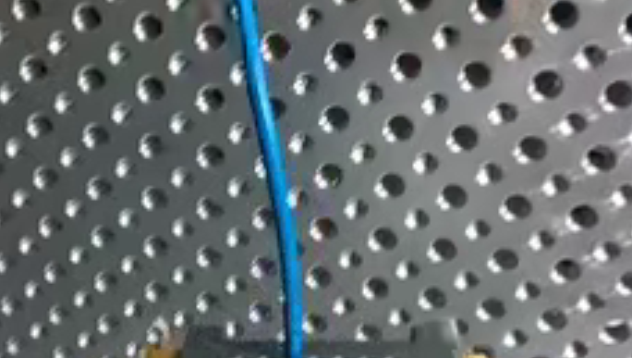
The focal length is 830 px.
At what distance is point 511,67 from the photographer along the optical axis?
0.247m

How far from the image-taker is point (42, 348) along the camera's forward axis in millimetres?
333

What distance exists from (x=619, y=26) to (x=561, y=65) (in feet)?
0.059

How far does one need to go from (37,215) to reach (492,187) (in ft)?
0.532

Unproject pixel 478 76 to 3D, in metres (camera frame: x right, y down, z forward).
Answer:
(0.048, -0.030, 0.252)

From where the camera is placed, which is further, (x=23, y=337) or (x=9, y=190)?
(x=23, y=337)

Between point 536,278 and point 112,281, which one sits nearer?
point 536,278

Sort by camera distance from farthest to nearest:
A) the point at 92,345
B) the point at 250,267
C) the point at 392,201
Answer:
the point at 92,345, the point at 250,267, the point at 392,201

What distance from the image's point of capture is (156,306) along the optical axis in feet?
1.023

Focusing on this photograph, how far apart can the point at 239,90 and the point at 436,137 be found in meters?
0.063

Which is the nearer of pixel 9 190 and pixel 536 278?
pixel 536 278

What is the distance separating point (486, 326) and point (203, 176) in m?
0.110

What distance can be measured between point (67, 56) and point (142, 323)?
0.105m

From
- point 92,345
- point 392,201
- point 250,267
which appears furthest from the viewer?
point 92,345

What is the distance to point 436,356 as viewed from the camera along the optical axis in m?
0.120

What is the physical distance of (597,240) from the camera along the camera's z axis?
265mm

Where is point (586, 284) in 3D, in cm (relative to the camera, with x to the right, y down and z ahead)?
(8.8, 3.4, 27.2)

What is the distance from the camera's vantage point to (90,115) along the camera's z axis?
0.922 feet

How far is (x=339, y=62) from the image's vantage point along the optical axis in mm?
259

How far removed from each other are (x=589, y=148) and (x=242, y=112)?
0.351 ft

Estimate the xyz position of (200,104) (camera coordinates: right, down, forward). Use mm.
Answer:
(-37, -24, 272)

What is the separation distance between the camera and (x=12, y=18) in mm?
271

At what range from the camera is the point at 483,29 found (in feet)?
0.799
